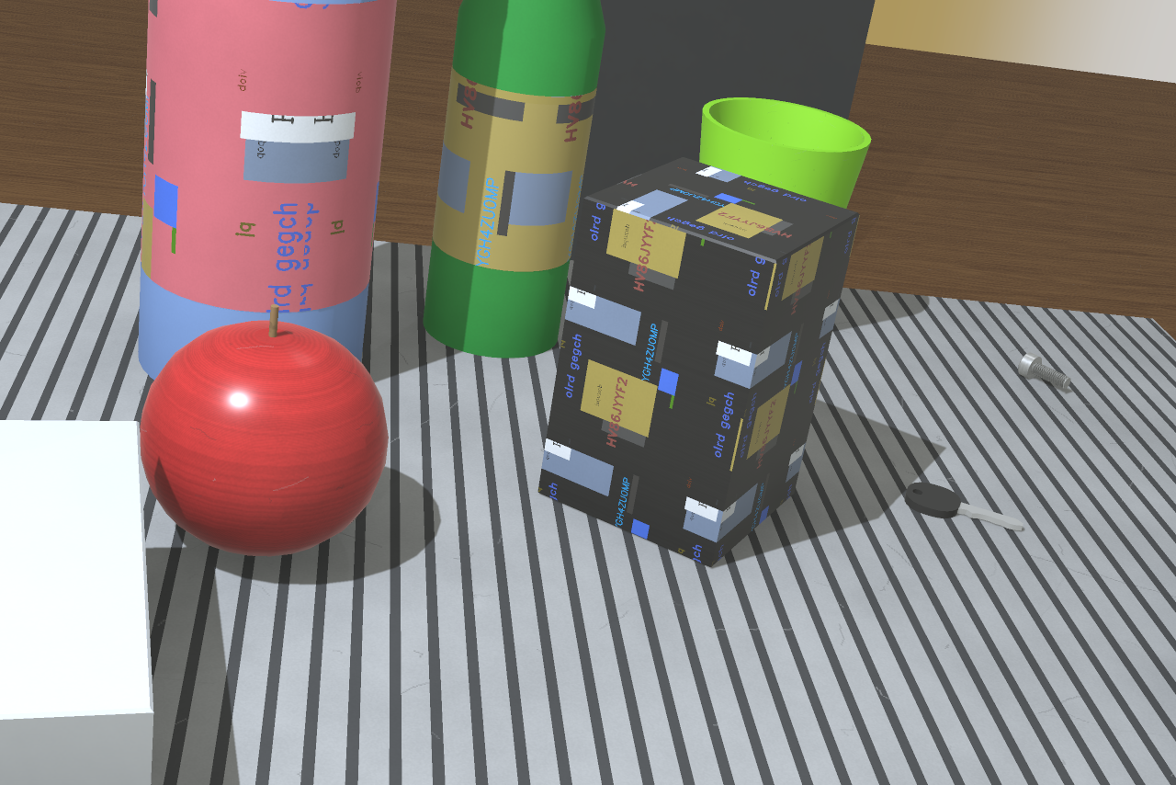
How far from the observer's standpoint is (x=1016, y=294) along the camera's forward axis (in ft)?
10.37

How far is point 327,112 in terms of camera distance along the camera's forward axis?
566mm

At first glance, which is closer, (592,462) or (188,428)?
(188,428)

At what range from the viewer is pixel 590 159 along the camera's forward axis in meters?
2.72

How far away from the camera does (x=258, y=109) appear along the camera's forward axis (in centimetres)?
55.6

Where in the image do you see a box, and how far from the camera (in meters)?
(693, 353), 0.529 meters

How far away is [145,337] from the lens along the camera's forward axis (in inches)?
24.24

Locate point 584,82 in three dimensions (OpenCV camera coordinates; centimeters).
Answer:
(-0.1, -12.4, 64.1)

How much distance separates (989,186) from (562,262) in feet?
10.87

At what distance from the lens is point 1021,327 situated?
80.7 centimetres

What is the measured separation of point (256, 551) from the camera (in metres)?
0.50

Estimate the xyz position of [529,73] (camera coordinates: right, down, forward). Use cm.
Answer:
(-2.3, -12.5, 62.7)

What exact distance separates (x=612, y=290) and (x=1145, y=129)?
4.39 meters

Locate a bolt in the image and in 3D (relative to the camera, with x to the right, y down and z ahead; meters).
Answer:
(1036, 368), at (0.208, -0.011, 0.743)

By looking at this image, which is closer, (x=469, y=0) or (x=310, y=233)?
(x=310, y=233)

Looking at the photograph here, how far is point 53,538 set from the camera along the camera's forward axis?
1.356 feet

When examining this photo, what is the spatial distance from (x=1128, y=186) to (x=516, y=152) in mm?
3656

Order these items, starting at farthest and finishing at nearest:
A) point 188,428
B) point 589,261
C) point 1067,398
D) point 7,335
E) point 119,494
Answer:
point 1067,398, point 7,335, point 589,261, point 188,428, point 119,494

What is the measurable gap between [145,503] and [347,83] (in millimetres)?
162
